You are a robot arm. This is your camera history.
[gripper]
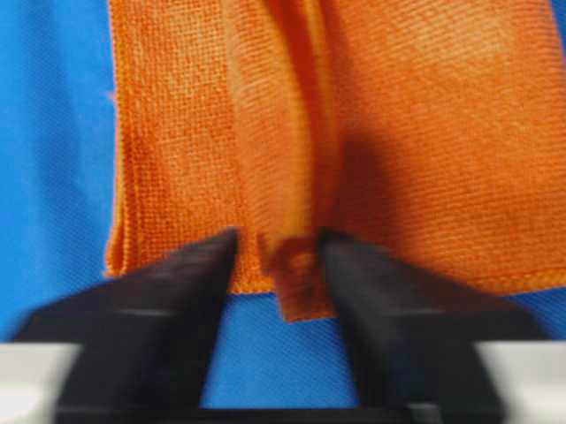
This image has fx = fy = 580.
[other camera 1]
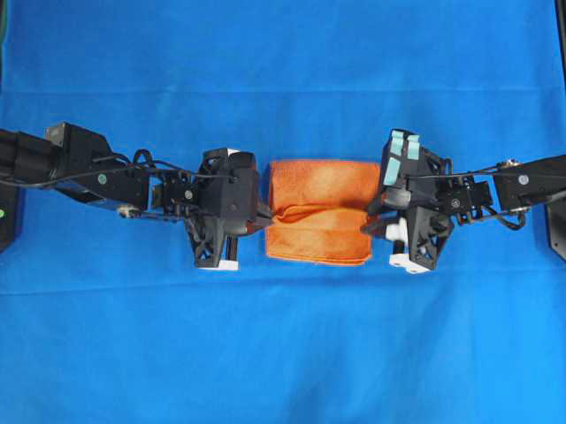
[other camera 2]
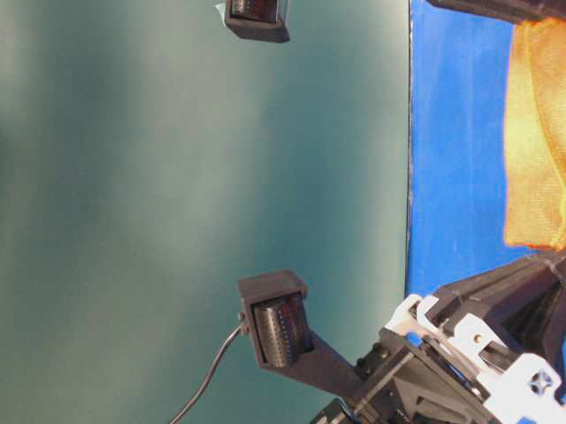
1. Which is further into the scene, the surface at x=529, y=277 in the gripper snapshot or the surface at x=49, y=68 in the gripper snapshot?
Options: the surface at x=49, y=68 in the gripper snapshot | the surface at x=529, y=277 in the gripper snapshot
the surface at x=49, y=68 in the gripper snapshot
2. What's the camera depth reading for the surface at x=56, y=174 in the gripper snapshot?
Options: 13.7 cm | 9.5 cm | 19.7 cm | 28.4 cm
19.7 cm
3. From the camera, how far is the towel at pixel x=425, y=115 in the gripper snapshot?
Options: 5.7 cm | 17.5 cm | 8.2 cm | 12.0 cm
17.5 cm
